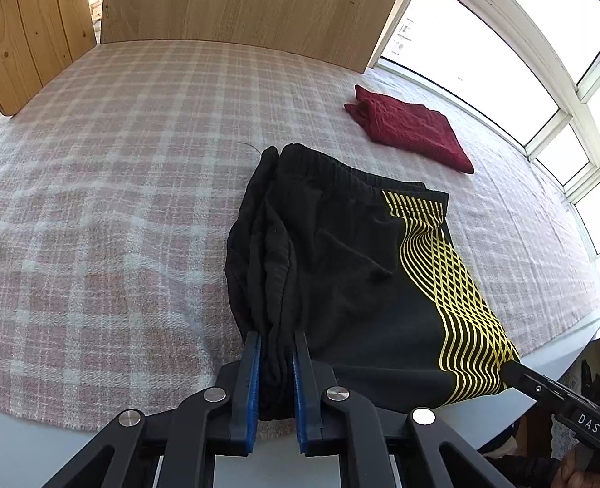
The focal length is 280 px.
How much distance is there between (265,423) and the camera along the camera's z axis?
0.492 feet

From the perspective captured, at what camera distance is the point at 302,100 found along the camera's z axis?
1.183ft

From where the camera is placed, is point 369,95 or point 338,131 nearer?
point 338,131

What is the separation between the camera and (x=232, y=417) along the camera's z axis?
0.217 ft

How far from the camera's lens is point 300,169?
9.22 inches

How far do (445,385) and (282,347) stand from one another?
0.352 feet

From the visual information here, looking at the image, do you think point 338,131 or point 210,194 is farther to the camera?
point 338,131

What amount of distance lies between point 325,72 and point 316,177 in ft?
1.139

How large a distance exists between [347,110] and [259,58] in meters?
0.191

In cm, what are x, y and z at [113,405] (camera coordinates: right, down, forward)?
(-11.3, 9.7, 12.1)

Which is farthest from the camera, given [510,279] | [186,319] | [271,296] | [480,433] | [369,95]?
[369,95]

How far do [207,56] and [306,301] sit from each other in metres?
0.423

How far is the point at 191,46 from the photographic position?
14.98 inches

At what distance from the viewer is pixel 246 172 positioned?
251 millimetres

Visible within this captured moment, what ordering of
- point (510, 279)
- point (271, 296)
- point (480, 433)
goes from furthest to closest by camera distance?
point (510, 279)
point (480, 433)
point (271, 296)

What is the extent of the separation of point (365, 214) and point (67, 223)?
0.835 ft

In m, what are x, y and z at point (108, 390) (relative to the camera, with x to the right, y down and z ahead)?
(-0.117, 0.089, 0.124)

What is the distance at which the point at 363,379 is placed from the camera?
0.139m

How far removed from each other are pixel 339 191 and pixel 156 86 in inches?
10.88

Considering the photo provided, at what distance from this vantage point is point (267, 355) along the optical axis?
0.121 m

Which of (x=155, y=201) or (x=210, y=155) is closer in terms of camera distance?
(x=155, y=201)

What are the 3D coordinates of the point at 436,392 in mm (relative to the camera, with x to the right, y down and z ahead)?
(86, 87, 138)

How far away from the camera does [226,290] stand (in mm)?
187
